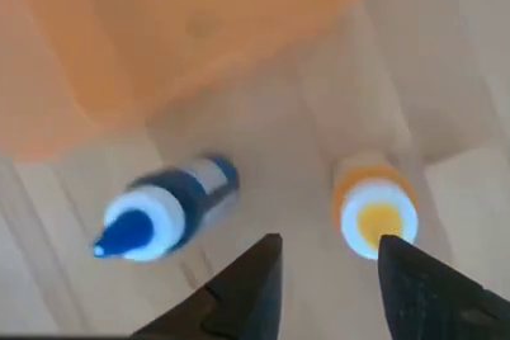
**Question:** Turned a quarter turn counterclockwise, would the blue-capped dropper seen at (160,212) sit above the orange-capped dropper seen at (373,203) in the picture?
**Answer:** No

**Question:** Cropping steadily from the right border, which object starts losing pixels first: the orange-capped dropper seen at (373,203) or the blue-capped dropper seen at (160,212)?
**Answer:** The orange-capped dropper

